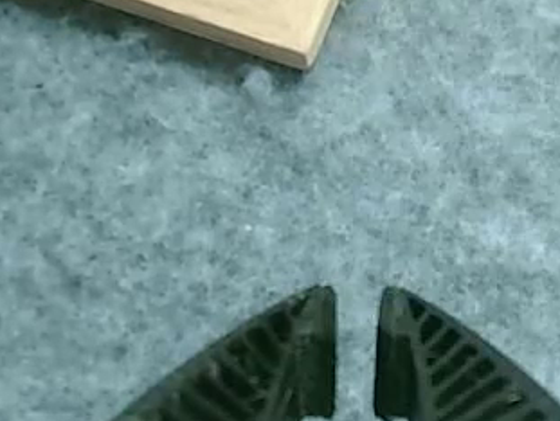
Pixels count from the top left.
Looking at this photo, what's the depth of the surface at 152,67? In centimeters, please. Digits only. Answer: 15.6
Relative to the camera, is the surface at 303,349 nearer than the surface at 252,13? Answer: Yes
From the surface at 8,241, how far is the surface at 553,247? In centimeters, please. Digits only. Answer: 9.7
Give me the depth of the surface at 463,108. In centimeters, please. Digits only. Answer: 14.8
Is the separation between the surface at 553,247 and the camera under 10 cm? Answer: No
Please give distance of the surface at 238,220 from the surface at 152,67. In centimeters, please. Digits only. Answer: 3.4
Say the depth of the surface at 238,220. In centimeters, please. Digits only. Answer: 14.9
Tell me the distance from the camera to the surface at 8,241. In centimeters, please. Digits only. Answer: 15.2
